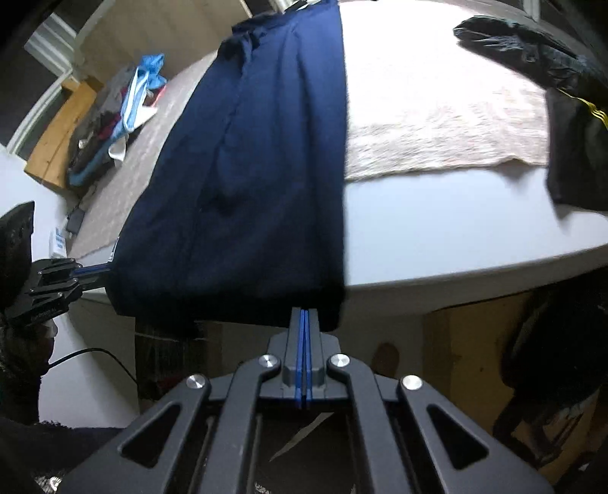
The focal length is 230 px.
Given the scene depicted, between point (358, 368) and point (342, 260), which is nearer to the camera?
point (358, 368)

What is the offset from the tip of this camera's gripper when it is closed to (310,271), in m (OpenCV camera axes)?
(0.003, -0.026, 0.010)

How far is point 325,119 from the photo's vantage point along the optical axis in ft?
0.542

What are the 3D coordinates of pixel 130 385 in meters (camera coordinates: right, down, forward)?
(-0.665, 0.505, 0.612)

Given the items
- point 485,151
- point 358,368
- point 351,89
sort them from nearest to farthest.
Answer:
point 358,368
point 485,151
point 351,89

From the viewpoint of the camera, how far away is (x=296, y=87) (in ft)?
0.637

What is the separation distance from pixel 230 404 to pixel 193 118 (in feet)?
1.042

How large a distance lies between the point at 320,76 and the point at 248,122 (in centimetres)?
8.7

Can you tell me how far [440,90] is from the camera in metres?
0.143

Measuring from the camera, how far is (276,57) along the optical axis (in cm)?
24.0

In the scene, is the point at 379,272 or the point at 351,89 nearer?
the point at 379,272

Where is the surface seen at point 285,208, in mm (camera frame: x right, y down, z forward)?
(-12, -30, 152)

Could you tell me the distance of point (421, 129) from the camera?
0.140 meters

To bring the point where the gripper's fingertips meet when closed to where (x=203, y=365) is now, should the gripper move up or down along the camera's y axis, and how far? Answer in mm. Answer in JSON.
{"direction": "down", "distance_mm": 519}

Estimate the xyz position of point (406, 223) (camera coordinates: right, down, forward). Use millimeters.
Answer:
(61, -18, 129)

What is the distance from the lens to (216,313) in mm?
166

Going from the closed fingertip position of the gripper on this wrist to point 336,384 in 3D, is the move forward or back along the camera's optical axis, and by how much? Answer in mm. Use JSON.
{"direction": "back", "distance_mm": 58}

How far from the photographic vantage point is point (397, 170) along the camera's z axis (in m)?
0.140

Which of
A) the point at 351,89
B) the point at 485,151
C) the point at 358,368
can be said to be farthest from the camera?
the point at 351,89

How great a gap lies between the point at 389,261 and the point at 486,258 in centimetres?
6.0

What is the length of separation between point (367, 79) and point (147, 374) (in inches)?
43.19

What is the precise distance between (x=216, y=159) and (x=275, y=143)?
2.58 inches

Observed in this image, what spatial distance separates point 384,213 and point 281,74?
0.711 feet

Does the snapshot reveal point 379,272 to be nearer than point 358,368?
No

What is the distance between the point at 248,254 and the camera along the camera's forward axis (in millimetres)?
153

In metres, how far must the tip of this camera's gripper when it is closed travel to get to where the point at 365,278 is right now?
0.041

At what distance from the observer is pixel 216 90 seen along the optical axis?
0.254 metres
